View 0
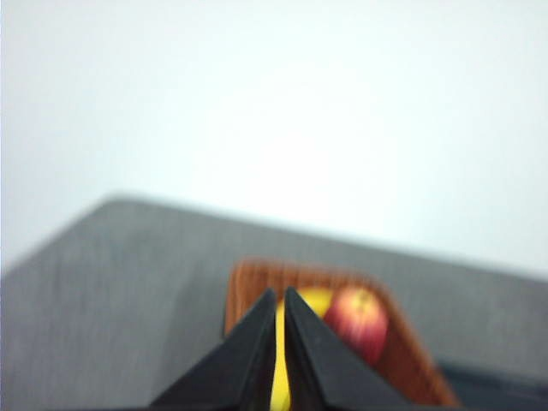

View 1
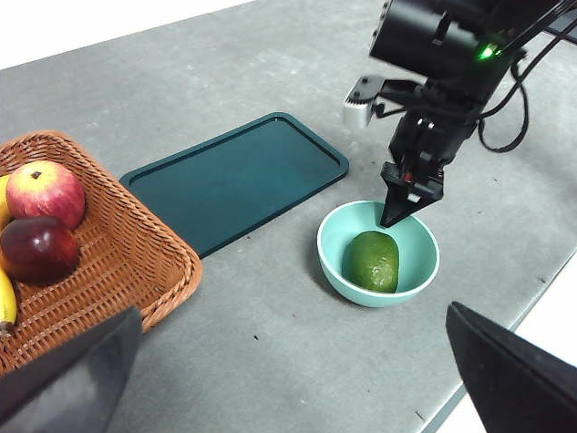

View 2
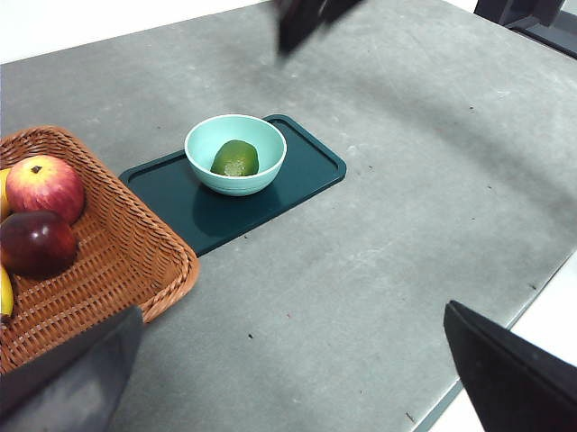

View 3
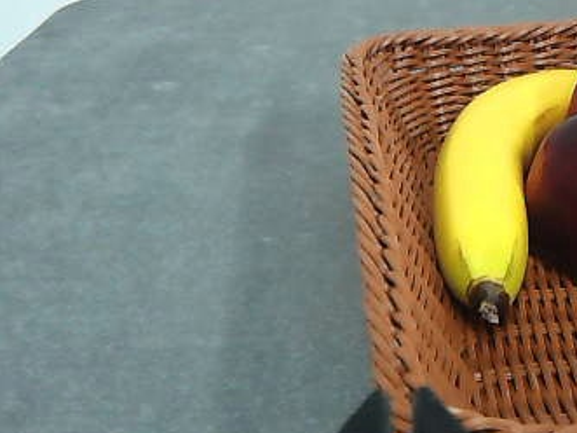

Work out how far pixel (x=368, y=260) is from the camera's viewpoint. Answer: 258 millimetres
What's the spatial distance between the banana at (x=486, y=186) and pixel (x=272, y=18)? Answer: 397 millimetres
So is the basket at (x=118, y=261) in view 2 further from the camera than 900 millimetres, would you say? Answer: nope
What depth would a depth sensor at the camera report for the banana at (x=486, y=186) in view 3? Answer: 312 millimetres
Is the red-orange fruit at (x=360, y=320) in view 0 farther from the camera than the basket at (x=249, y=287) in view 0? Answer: nope
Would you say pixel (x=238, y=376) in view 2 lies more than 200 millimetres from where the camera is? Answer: yep
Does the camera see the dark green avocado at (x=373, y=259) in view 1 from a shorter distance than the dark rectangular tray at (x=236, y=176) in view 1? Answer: yep
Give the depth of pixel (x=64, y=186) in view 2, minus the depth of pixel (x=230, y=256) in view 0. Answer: -231 millimetres
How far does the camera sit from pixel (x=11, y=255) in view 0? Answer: 770 millimetres
